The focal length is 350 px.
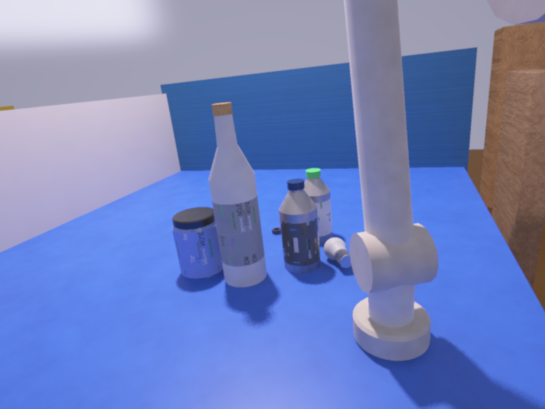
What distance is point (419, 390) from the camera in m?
0.376

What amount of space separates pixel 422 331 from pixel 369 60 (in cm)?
31.0

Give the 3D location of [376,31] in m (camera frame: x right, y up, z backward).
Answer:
(0.105, 0.174, -0.357)

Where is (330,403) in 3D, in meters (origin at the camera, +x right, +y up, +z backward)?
(0.061, -0.209, -0.372)

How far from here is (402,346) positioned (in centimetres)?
40.5

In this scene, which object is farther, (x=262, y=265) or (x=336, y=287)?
(x=262, y=265)

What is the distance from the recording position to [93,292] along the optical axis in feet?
2.090

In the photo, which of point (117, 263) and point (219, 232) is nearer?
point (219, 232)

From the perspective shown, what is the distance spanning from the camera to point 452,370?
0.396m

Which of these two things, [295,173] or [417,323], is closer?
[417,323]

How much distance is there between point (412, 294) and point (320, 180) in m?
0.342

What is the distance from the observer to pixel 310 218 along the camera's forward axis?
598 millimetres

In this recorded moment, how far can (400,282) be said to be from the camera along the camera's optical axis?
1.290 feet

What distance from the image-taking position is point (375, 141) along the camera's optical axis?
0.377m

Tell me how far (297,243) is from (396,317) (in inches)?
8.93

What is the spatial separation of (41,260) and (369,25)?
0.816 m

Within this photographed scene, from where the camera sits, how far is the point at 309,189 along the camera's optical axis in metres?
0.707
